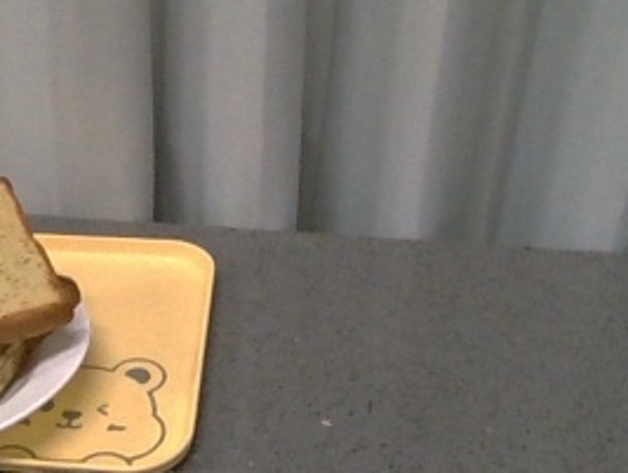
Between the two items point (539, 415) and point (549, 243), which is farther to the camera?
point (549, 243)

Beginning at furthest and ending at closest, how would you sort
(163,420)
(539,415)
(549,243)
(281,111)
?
(549,243) → (281,111) → (539,415) → (163,420)

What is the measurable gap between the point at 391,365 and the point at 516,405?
75 mm

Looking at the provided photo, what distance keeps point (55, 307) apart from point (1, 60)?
0.835 feet

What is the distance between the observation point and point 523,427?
0.543 meters

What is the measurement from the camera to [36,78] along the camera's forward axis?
0.647m

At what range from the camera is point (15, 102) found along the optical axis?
0.660 m

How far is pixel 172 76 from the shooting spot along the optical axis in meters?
0.680

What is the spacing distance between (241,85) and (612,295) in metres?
0.295

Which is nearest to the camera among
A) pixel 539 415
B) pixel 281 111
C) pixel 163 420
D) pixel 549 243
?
pixel 163 420

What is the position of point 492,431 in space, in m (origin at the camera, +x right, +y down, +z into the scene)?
(0.098, 0.109, 0.539)

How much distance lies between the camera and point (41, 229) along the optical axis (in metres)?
0.689

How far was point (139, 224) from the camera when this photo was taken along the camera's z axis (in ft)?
2.334

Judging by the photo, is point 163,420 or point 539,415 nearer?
point 163,420

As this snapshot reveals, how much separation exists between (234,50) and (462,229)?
0.235m

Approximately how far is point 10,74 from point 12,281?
0.233 metres

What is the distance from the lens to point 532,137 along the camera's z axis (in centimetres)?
72.6

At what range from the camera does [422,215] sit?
2.368 ft

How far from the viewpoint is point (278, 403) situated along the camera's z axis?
1.782 feet

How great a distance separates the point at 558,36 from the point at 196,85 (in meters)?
0.257

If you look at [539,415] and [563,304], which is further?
[563,304]

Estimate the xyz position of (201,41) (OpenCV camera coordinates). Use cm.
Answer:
(-8.0, -13.8, 65.9)

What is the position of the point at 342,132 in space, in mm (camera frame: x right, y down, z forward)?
(20, -78, 721)
